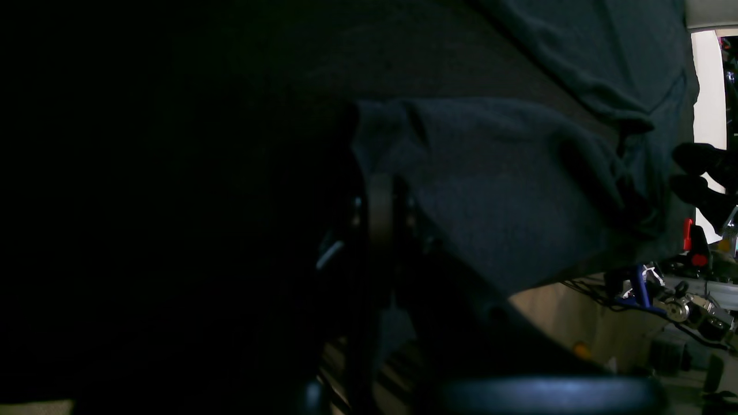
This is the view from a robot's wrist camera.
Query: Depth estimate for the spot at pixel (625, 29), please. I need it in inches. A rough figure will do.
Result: 12 in
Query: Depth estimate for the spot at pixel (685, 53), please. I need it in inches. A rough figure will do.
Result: 18 in
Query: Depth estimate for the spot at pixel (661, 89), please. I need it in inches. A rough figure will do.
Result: 15 in
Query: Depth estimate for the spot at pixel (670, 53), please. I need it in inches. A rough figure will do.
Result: 16 in
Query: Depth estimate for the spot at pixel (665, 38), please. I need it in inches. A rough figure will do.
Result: 15 in
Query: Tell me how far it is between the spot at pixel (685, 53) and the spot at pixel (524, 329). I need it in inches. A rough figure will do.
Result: 25 in
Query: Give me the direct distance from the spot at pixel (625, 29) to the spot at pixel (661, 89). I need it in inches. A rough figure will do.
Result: 6 in
